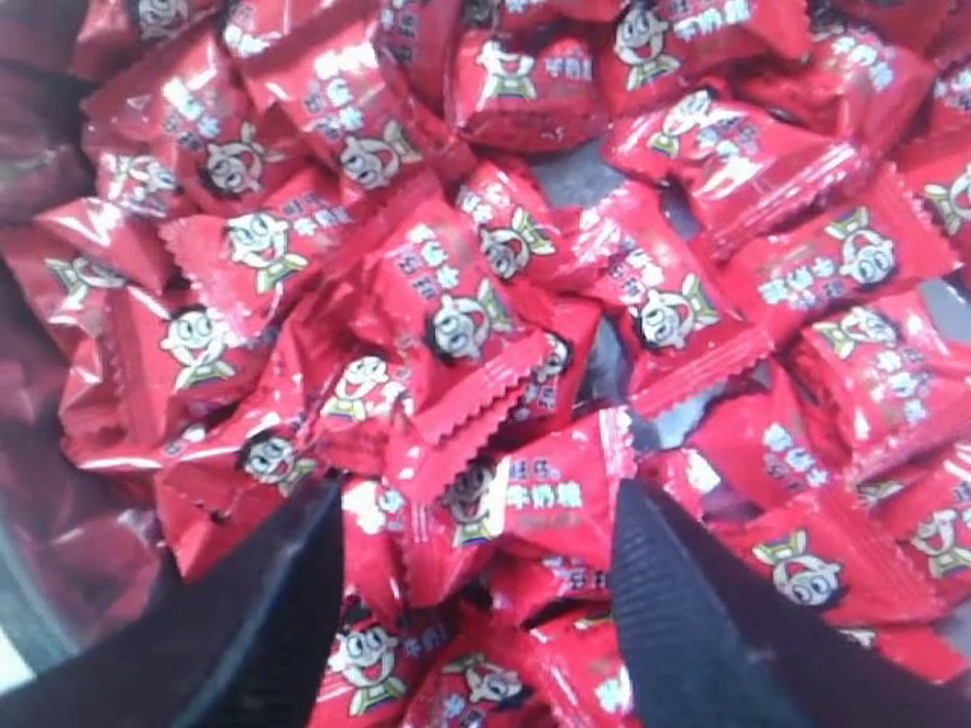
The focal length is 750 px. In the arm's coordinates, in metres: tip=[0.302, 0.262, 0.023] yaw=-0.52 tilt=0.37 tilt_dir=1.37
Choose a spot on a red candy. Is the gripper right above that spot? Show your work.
Red candy: at (521, 102)
Where the gripper would land: (487, 512)
Gap right in the image ≈ 0.004 m
Gap up in the image ≈ 0.075 m
Image right, in the arm's axes = (cos(yaw), sin(yaw)) = (cos(-0.52), sin(-0.52)) = (0.868, -0.497)
Image up, in the arm's axes = (-sin(yaw), cos(yaw)) = (0.497, 0.868)
Move = gap right × image right + gap up × image up = 0.004 × (0.868, -0.497) + 0.075 × (0.497, 0.868) = (0.041, 0.063) m
Goal = tip + move = (0.302, 0.262) + (0.041, 0.063) = (0.343, 0.325) m
Length of the move = √(0.041² + 0.063²) = 0.075 m
Lined up (within 0.02 m)? 0.075 ≥ 0.02, so no
